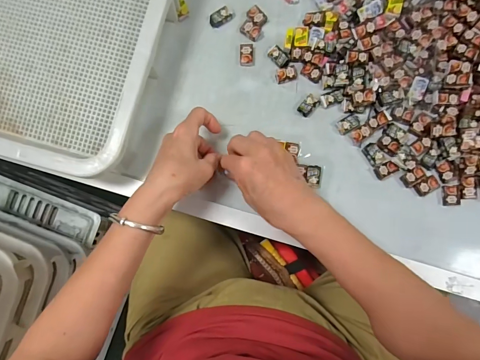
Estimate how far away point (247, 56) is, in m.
0.420
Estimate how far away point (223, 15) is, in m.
0.427
